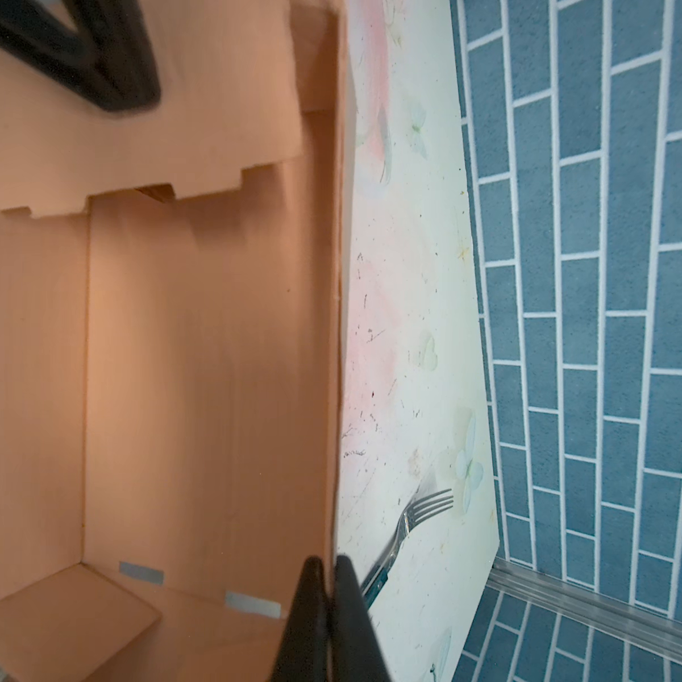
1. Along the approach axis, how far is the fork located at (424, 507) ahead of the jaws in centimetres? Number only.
21.4
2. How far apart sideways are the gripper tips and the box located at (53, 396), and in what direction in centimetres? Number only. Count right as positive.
-9.4
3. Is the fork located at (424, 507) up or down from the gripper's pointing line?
down
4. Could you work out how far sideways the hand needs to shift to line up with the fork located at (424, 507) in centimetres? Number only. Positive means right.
+10.4
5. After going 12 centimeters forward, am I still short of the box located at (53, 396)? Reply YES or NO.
NO
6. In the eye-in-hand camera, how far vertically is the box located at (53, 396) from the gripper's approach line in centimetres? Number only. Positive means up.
+1.4
